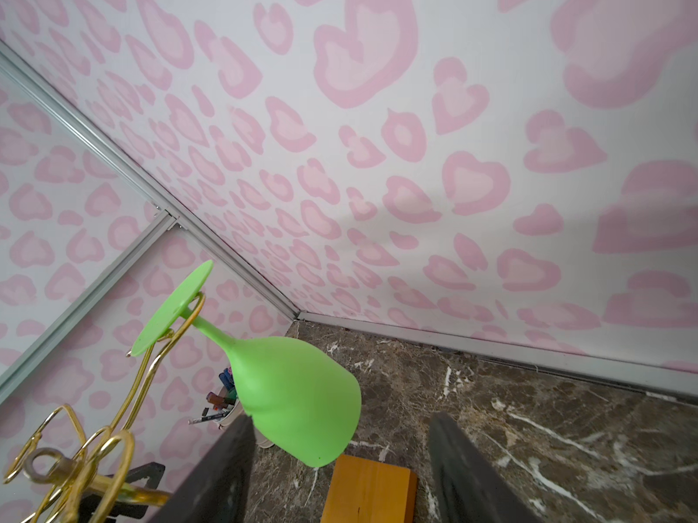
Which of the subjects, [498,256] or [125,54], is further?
[125,54]

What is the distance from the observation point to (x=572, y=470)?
0.283 meters

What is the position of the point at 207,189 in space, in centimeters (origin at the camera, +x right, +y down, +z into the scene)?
(-26.9, -12.7, 54.6)

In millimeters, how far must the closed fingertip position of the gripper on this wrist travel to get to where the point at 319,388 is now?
160

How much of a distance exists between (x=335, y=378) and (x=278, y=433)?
0.061 metres

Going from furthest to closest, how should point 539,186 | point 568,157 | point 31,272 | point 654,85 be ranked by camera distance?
point 31,272 → point 539,186 → point 568,157 → point 654,85

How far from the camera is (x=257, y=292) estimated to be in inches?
31.28

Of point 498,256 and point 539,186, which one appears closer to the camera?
point 539,186

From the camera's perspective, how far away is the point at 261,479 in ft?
1.688

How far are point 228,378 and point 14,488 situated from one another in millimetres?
415

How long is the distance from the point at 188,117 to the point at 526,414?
1.813 ft

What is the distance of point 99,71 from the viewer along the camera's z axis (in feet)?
1.404

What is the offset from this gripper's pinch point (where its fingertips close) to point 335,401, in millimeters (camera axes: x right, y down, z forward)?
(-9, 62, 158)

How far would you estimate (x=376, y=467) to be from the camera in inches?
14.91

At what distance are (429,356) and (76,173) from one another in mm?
744

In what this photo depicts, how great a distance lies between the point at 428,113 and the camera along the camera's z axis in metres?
0.234

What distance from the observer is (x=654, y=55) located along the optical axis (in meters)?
0.154

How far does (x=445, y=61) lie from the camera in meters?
0.203

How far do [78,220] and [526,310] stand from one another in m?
0.792

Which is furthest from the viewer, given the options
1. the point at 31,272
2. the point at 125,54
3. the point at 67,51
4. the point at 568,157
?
the point at 31,272

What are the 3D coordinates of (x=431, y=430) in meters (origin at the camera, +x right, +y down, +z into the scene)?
(0.026, 0.051, 0.095)

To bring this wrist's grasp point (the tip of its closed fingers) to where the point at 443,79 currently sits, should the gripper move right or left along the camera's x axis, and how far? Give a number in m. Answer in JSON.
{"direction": "right", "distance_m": 0.069}

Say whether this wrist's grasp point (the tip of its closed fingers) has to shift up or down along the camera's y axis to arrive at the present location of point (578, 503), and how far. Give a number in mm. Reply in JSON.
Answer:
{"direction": "down", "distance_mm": 150}

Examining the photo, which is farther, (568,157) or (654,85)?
(568,157)

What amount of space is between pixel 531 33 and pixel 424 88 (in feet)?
0.230

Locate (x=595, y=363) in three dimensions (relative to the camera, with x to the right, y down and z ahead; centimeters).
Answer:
(27.1, 10.5, 33.2)

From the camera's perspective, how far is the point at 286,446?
243 mm
